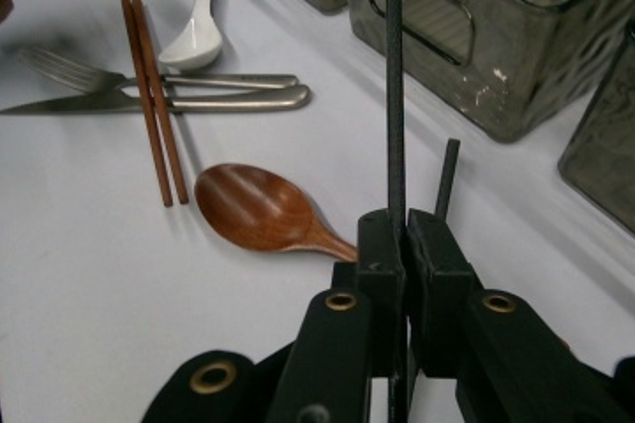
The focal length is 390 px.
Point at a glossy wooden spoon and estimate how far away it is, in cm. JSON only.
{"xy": [256, 210], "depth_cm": 18.4}
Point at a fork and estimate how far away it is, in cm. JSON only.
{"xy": [90, 80], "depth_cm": 27.7}
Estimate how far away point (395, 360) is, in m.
0.074
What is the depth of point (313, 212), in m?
0.185
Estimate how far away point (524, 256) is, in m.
0.172
